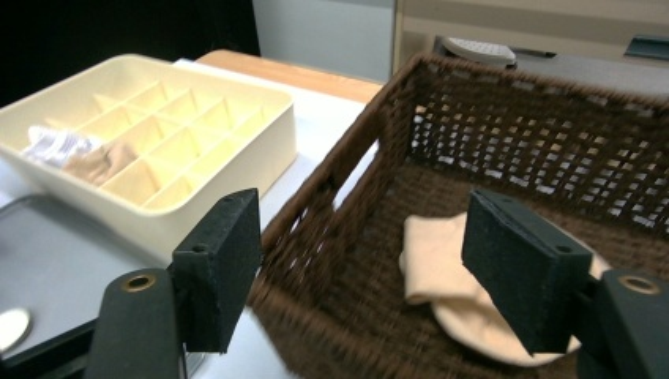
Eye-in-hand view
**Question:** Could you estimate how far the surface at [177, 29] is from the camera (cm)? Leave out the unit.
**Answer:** 135.7

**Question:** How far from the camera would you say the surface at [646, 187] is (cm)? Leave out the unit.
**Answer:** 28.4

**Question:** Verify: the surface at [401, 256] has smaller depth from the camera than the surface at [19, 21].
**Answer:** Yes.

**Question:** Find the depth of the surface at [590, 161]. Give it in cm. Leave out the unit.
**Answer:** 29.4

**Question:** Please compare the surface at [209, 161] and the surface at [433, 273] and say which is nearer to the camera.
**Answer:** surface at [433, 273]

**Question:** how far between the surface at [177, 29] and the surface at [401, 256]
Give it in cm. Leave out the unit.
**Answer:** 144.7

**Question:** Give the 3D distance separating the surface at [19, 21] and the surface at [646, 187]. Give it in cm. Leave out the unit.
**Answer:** 135.0

